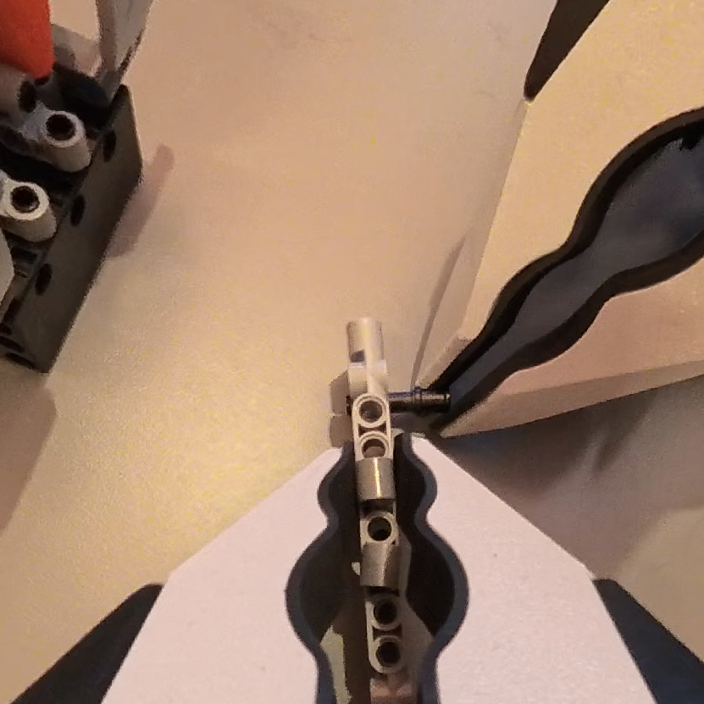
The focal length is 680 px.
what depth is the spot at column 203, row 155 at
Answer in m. 0.184
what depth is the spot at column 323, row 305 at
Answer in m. 0.174
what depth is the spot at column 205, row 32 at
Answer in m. 0.199
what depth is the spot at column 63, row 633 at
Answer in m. 0.132
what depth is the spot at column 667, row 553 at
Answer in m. 0.163
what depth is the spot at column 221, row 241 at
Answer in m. 0.176
